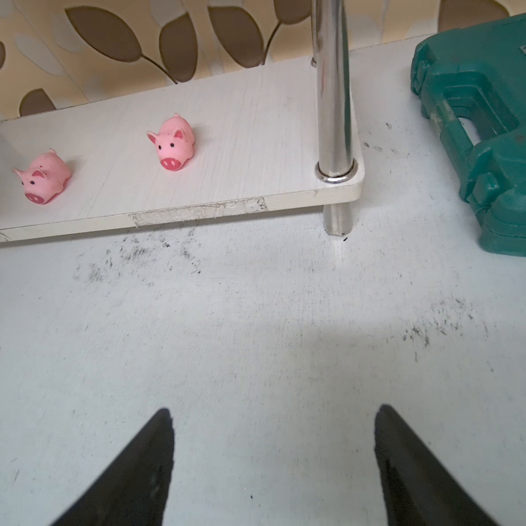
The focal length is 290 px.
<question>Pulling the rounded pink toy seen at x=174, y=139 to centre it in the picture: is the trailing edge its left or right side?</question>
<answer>left</answer>
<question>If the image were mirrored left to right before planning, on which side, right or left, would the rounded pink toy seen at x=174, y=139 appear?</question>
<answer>right</answer>
